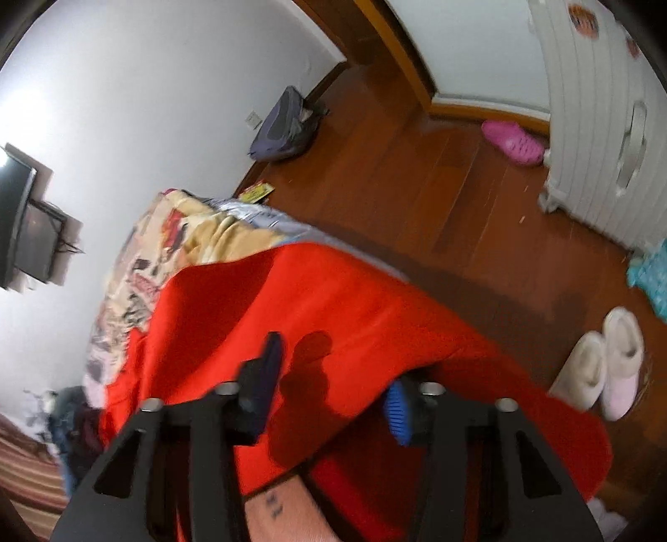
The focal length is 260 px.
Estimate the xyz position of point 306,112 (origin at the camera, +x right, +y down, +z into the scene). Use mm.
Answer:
(-142, -862, 1207)

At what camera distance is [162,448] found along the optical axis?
45mm

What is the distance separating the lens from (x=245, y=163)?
56.29 inches

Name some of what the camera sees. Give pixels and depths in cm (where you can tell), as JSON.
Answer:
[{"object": "jacket", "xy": [334, 301]}, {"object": "white cabinet", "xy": [606, 125]}, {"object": "dark bag", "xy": [284, 125], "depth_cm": 115.4}, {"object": "pink shoe", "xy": [514, 142], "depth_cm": 57.0}]

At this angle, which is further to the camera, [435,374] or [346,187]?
[346,187]

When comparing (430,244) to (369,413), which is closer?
(369,413)

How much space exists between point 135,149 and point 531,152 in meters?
1.697

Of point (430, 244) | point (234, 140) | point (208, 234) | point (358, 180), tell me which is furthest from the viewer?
point (234, 140)

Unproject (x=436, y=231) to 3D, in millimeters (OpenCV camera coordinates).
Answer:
(294, -112, 690)

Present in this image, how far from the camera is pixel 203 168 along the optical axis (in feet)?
4.155

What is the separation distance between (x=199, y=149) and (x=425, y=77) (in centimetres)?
119.7

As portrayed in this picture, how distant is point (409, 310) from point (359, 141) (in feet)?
3.602

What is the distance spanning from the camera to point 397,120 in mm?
951

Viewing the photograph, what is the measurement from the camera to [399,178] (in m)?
0.836

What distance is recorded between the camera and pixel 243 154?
1396 mm

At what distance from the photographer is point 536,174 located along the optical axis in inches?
21.56

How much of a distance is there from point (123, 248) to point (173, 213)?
24.5cm

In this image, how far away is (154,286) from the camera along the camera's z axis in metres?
0.457
